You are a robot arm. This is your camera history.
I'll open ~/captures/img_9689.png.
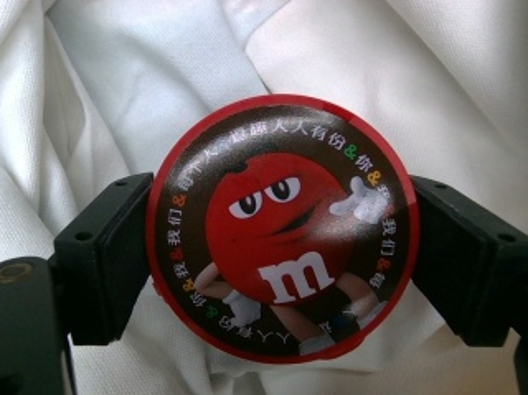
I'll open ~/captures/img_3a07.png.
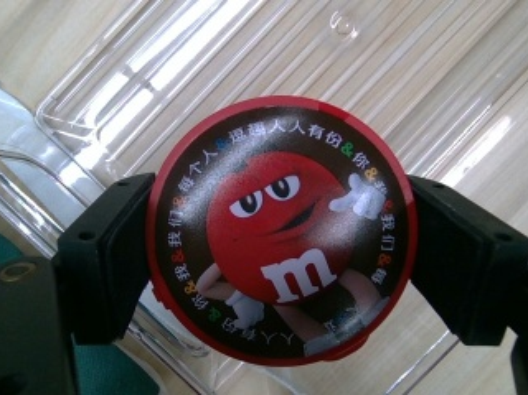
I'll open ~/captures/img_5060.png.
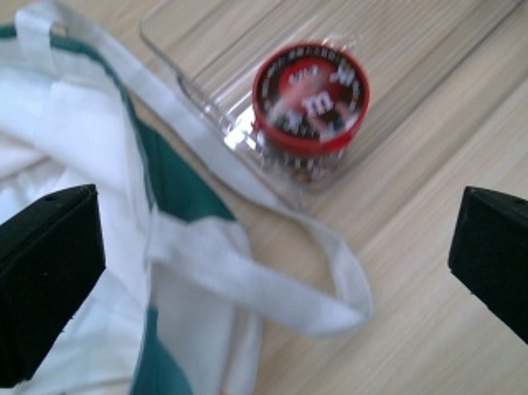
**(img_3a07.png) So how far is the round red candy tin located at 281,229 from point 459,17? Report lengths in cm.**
15.9

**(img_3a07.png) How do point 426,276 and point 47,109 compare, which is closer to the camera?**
point 426,276

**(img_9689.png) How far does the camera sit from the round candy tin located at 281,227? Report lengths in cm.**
7.2

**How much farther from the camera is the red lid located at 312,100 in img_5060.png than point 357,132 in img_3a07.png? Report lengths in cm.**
12.0

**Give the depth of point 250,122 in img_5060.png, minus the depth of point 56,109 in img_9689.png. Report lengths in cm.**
13.9

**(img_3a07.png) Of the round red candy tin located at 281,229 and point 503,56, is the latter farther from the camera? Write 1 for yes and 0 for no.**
1

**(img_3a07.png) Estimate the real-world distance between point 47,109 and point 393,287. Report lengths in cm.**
16.2

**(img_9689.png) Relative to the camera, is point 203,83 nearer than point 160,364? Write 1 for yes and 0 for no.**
0

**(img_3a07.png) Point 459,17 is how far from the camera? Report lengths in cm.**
16.9

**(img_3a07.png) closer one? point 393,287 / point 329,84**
point 393,287

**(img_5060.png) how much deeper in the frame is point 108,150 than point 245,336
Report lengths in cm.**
3.4

